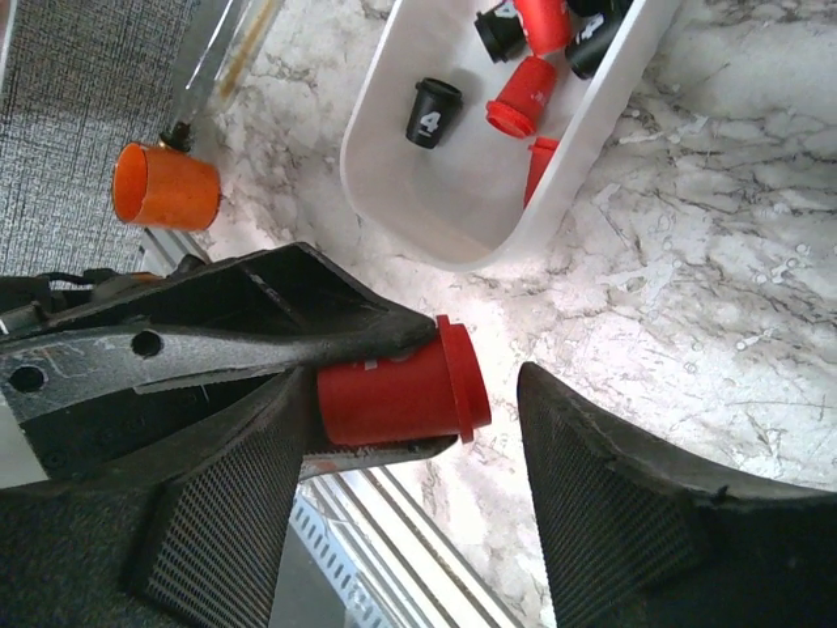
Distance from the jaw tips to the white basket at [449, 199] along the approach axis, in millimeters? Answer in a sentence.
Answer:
The along-axis distance from the fingertips to the white basket at [449, 199] works out to 228 mm.
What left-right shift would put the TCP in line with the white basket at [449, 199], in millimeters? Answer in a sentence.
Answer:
Centering the tool tip on the white basket at [449, 199] calls for a sideways translation of 26 mm right.
